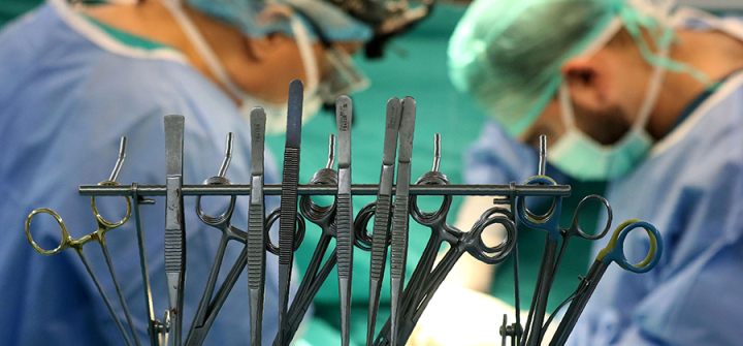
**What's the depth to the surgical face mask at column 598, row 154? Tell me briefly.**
About 35.2 inches from the camera.

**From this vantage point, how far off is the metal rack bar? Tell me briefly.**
17.4 inches or so.

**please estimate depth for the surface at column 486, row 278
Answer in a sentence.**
The camera is 36.4 inches from the surface at column 486, row 278.

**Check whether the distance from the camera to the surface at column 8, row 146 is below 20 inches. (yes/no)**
No

